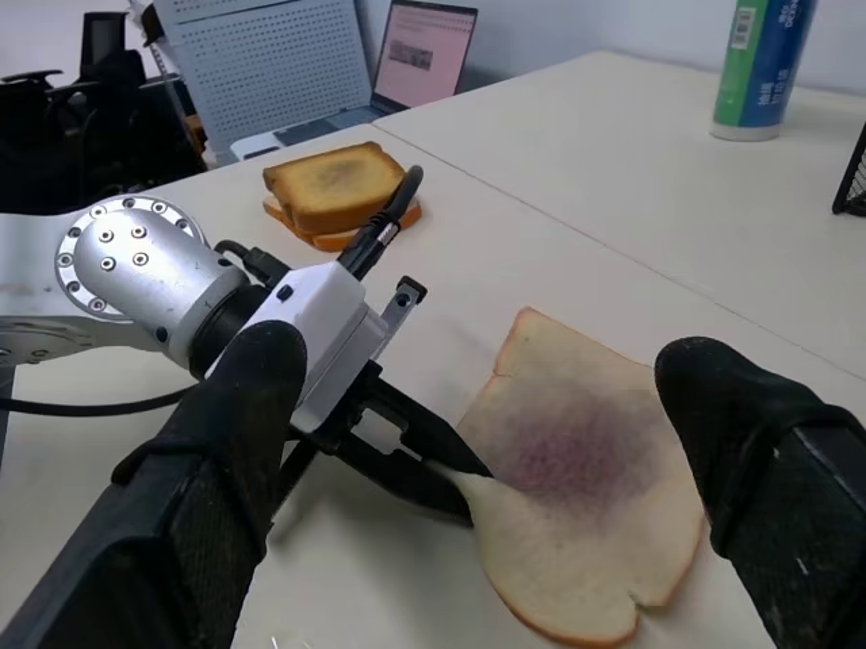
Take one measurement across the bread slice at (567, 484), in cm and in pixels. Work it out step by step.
Actual span ~ 10.9 cm
Opposite edges: (457, 424), (695, 554)
Span in the image = sqrt((695 - 457)**2 + (554 - 424)**2) = 271 px
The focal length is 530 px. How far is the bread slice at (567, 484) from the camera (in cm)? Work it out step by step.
Depth = focal length * actual span / span in the image = 530 * 10.9 / 271 = 21.3 cm
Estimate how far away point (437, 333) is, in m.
0.323
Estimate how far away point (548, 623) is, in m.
0.180
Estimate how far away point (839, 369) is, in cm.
26.2
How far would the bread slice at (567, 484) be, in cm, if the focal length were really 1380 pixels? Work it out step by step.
Depth = focal length * actual span / span in the image = 1380 * 10.9 / 271 = 55.5 cm
